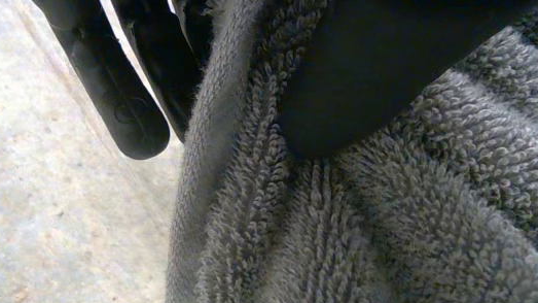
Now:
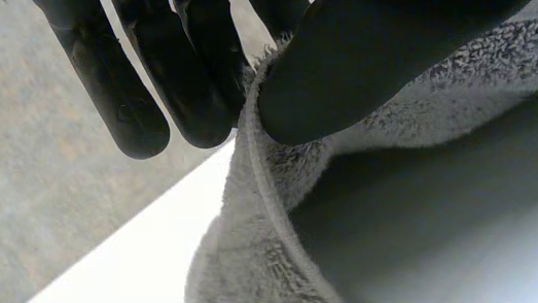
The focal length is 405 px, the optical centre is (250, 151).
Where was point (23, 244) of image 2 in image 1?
out of view
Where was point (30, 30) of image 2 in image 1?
out of view
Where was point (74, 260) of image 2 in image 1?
out of view
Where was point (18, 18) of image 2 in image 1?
out of view
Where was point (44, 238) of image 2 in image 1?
out of view
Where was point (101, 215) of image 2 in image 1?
out of view
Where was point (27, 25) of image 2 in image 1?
out of view
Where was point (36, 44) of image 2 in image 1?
out of view
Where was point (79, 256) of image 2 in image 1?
out of view
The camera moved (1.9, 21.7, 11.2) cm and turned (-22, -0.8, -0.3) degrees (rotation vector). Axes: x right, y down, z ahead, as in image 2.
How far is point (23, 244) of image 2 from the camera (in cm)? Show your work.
In image 1: out of view, so can't triangulate
Estimated depth ≈ 62.3 cm
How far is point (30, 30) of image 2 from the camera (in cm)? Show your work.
In image 1: out of view, so can't triangulate
Estimated depth ≈ 59.4 cm
